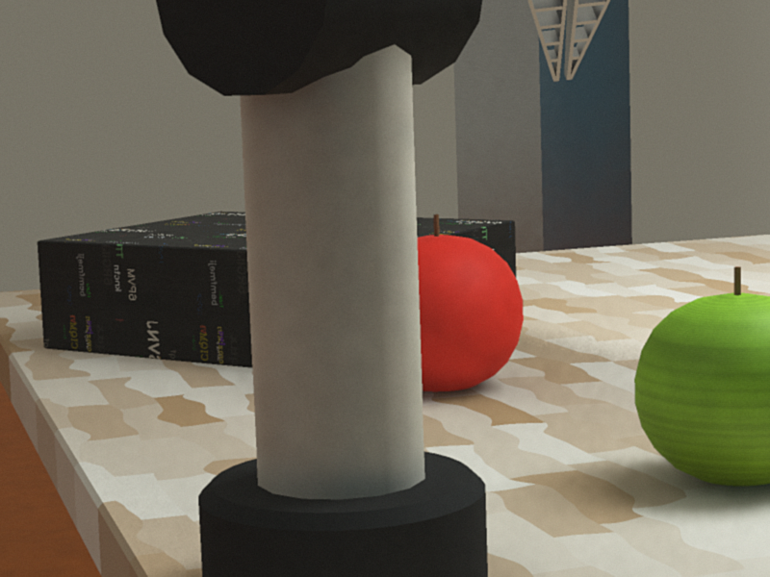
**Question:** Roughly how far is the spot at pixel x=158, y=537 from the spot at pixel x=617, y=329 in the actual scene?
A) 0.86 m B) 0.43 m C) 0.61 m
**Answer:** B

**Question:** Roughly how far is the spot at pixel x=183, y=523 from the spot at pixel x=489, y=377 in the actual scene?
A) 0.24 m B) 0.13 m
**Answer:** A

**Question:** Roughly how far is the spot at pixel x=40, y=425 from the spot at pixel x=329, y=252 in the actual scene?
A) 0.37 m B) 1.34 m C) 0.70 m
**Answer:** A

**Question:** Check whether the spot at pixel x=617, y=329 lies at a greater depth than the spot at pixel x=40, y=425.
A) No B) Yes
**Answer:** B

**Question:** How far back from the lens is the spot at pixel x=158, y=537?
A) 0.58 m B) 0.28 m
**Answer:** A

